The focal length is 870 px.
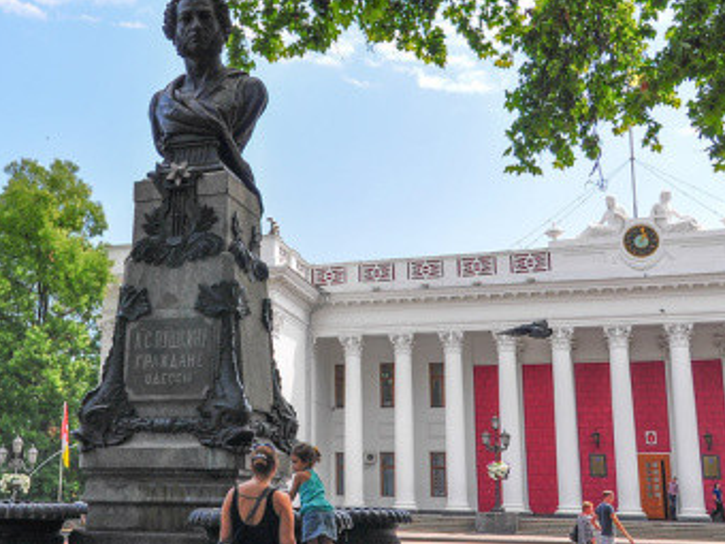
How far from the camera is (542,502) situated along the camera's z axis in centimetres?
3903

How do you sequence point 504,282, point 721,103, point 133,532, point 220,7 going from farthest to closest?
point 504,282, point 721,103, point 220,7, point 133,532

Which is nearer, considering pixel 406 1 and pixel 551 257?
pixel 406 1

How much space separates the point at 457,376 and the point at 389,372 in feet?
16.5

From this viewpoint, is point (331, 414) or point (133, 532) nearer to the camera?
point (133, 532)

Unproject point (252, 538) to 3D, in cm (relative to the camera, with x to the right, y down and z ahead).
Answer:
(-54, 130, 421)

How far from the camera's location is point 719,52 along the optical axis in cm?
793

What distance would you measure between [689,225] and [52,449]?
2700 cm

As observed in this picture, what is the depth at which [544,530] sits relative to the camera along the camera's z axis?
3279cm

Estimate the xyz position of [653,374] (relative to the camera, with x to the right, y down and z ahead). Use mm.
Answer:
(12359, 4398, 39635)

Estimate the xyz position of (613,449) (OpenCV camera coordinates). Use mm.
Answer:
(10379, 7438, 38507)

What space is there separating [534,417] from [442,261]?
7959mm

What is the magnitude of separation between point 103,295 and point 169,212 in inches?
974

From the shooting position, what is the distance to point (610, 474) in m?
38.2

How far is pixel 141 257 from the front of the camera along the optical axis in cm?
647

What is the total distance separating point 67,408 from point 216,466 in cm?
2303

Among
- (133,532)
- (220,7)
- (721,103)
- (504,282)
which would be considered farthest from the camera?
(504,282)

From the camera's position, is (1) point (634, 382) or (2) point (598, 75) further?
(1) point (634, 382)

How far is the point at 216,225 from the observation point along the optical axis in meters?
6.49

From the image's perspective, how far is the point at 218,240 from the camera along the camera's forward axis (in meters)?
6.41

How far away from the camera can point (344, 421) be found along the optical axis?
40.6 m

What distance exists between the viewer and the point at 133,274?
21.2 feet

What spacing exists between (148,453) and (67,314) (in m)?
26.7
